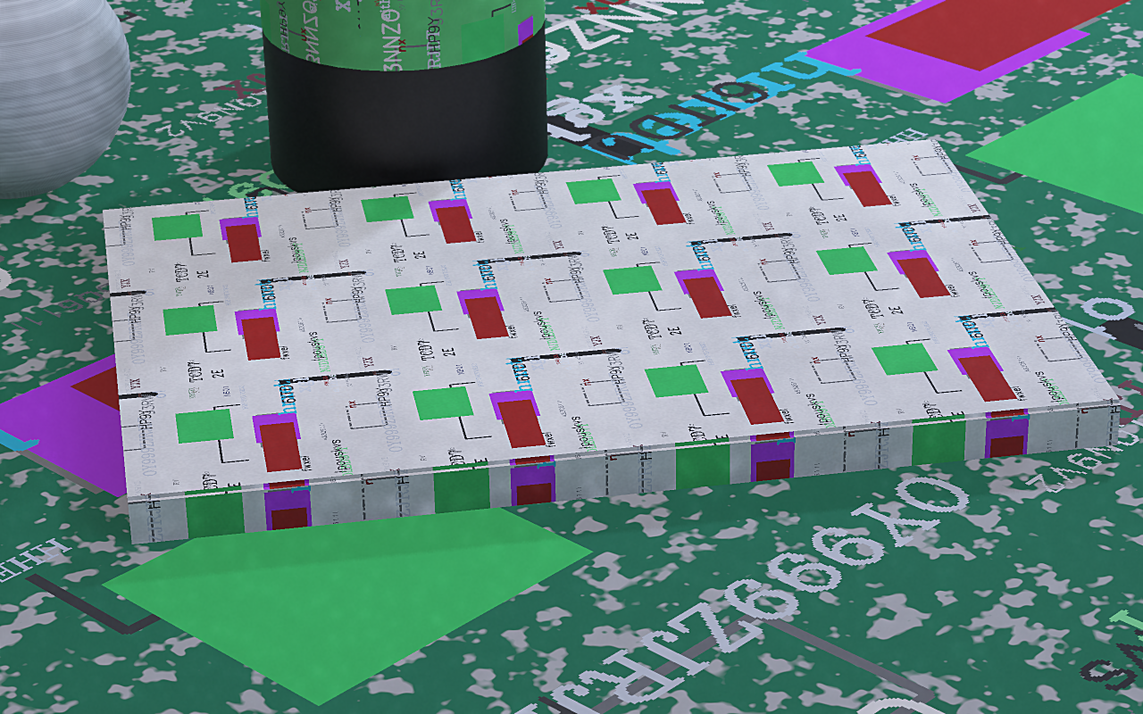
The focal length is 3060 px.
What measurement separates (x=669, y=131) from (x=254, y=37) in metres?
0.145

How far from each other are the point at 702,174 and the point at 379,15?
0.093 metres

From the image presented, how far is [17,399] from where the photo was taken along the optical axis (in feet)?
2.346

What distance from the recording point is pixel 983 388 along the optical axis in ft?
2.256

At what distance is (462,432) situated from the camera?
2.210 ft

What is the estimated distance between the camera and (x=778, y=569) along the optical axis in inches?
25.25

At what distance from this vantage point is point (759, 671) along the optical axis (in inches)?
23.91

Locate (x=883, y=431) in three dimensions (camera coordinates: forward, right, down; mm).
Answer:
(674, 69, 16)

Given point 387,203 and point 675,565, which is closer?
point 675,565

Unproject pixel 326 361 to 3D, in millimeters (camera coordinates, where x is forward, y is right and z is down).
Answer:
(705, -57, 1)

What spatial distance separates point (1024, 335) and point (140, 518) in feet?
0.688

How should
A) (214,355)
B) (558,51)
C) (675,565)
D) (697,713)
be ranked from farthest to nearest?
1. (558,51)
2. (214,355)
3. (675,565)
4. (697,713)

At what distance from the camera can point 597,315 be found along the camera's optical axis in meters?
0.724

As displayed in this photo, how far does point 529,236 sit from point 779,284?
67mm

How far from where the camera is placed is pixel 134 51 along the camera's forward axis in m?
0.910

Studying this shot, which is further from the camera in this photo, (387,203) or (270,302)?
(387,203)

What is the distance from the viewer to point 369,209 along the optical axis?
78.0 cm

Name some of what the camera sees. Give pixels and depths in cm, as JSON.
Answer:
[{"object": "book", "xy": [577, 339], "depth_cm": 71.3}]
